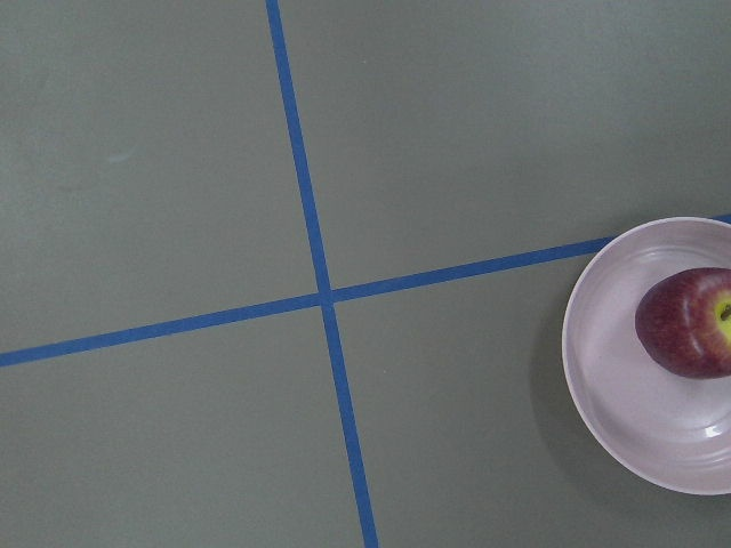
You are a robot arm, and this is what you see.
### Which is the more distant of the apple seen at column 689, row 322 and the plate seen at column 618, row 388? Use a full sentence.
Between the plate seen at column 618, row 388 and the apple seen at column 689, row 322, the one that lies farther from the camera is the plate.

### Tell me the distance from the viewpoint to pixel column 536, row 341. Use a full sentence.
The camera sees pixel column 536, row 341 at a depth of 41.0 cm.

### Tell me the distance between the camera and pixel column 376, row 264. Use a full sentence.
The range from the camera to pixel column 376, row 264 is 41.7 cm.

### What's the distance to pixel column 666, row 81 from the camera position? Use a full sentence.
Measured from the camera, pixel column 666, row 81 is 43.8 cm away.

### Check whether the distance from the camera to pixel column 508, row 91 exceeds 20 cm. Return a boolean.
True

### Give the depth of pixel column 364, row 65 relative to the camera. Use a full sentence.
The camera sees pixel column 364, row 65 at a depth of 43.7 cm.

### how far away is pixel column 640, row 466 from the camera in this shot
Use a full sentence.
From the viewpoint of this photo, pixel column 640, row 466 is 37.7 cm away.

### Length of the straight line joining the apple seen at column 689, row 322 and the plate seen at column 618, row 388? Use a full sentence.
Between the apple seen at column 689, row 322 and the plate seen at column 618, row 388, the distance is 8.2 cm.

